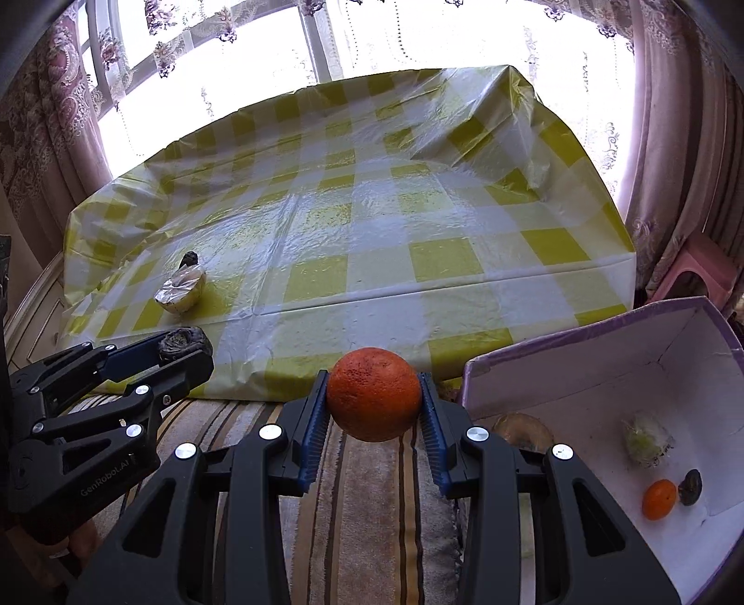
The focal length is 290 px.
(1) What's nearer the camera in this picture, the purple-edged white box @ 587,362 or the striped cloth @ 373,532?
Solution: Closer: the striped cloth
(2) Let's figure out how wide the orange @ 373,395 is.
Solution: About 3 cm.
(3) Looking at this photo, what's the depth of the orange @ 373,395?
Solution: I'd say 10 cm.
